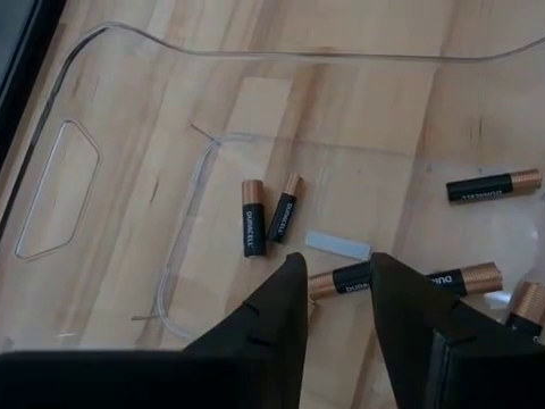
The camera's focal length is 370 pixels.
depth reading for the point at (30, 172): 14.3 inches.
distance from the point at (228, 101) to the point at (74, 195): 6.4 inches.
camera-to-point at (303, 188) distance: 9.3 inches.
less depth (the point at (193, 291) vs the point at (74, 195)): The point at (193, 291).
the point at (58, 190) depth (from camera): 13.4 inches.
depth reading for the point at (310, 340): 8.4 inches.
